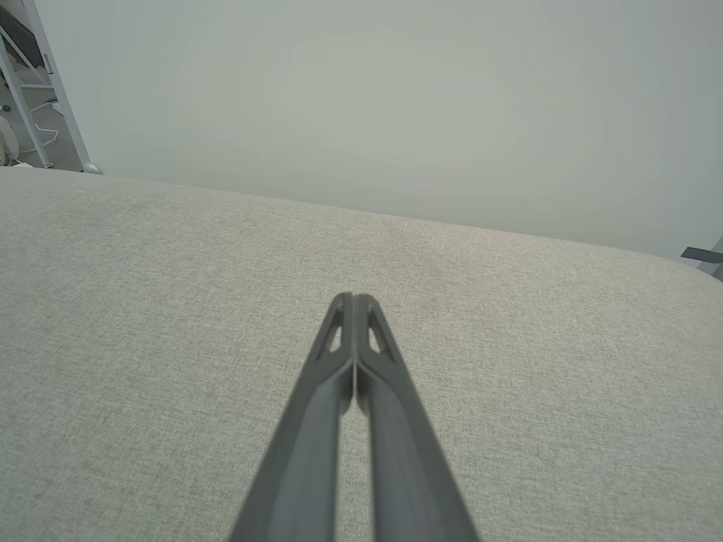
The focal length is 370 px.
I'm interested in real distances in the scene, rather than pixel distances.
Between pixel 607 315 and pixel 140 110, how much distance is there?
734mm

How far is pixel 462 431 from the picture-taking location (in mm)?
223

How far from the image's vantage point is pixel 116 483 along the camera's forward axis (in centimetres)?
17.8

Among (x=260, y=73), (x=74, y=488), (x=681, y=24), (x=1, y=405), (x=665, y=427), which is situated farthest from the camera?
(x=260, y=73)

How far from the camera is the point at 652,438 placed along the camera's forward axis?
0.238m

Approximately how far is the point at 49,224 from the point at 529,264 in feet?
1.543

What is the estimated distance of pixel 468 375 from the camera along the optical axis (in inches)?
10.08

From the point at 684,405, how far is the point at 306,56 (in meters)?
0.559

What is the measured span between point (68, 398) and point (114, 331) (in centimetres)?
5.3

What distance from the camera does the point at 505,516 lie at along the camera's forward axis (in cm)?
19.0

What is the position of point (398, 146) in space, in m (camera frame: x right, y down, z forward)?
(0.054, -0.190, 0.566)

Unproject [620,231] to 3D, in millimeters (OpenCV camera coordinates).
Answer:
(396, -61, 584)

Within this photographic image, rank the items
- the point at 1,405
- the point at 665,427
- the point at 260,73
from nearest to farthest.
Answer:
1. the point at 1,405
2. the point at 665,427
3. the point at 260,73

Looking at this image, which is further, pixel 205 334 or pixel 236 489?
pixel 205 334

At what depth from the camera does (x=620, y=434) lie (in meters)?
0.237

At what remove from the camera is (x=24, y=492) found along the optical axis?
169 mm

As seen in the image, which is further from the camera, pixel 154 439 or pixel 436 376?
pixel 436 376

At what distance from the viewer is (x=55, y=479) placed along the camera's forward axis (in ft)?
0.576

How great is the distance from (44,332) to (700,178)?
75.8 cm

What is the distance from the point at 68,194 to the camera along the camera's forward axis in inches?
15.04

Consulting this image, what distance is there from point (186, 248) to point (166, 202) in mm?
91

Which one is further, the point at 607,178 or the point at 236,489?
the point at 607,178

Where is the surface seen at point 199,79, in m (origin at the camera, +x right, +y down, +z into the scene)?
(-0.256, -0.302, 0.562)
